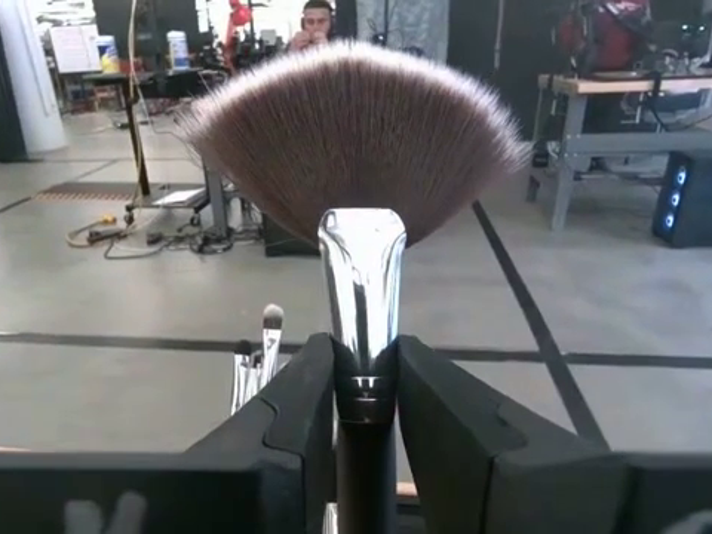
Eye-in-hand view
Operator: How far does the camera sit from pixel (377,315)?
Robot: 0.10m.
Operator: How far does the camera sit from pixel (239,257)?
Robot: 2.73m.
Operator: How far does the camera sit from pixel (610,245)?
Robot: 2.78m.
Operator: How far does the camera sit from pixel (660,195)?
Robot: 2.82m.
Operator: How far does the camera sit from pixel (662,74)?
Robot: 2.59m.
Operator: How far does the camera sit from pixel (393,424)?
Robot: 0.10m.
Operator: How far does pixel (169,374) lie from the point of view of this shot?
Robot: 1.74m.
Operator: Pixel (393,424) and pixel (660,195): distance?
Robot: 3.23m.
